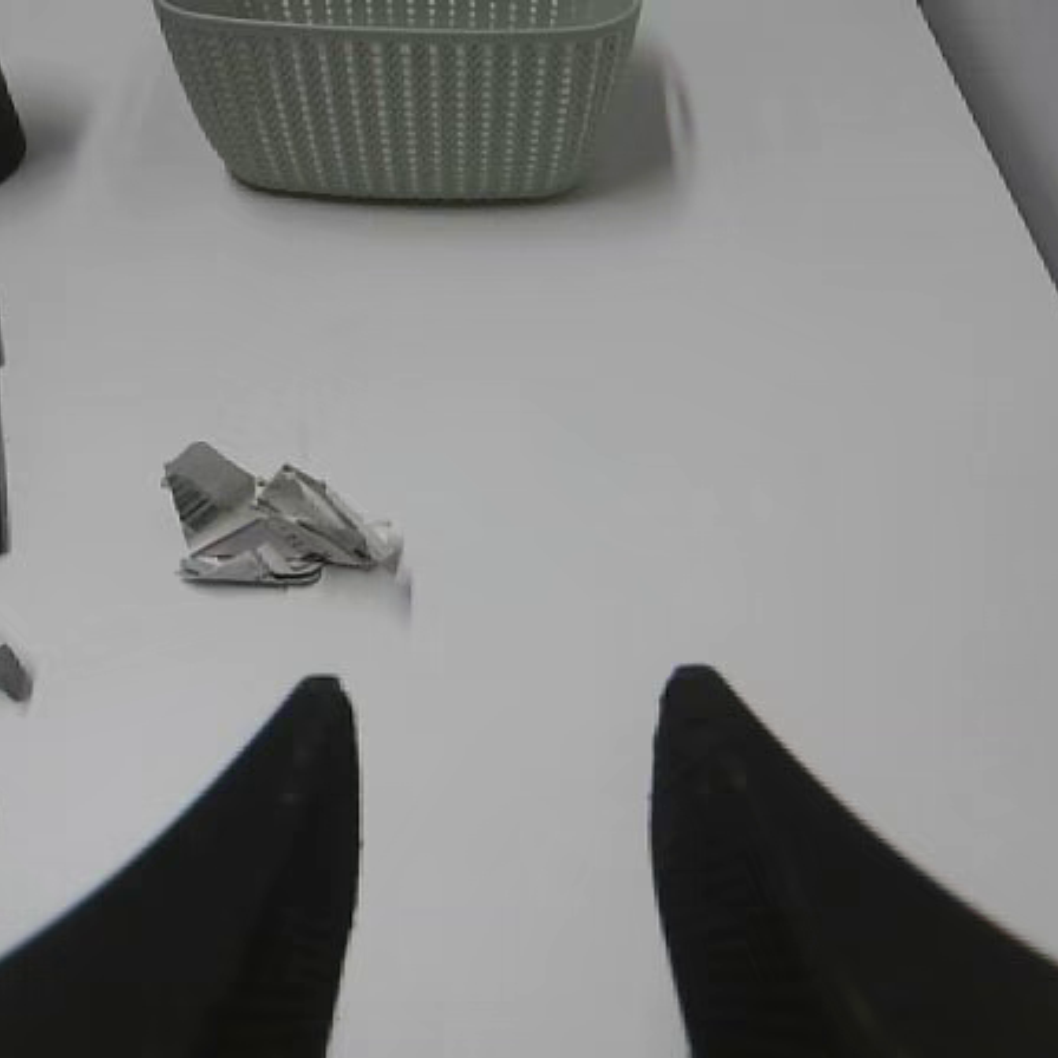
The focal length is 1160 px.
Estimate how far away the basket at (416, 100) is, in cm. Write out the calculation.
Physical size ≈ 17.3 cm
Edges: (190, 100), (608, 100)
Size in pixels = 608 − 190 = 418 px
Depth = focal length × physical size ÷ size in pixels = 1160 × 17.3 ÷ 418 = 48.0 cm
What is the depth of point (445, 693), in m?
0.374
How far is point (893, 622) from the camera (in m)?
0.395
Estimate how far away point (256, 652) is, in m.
0.381
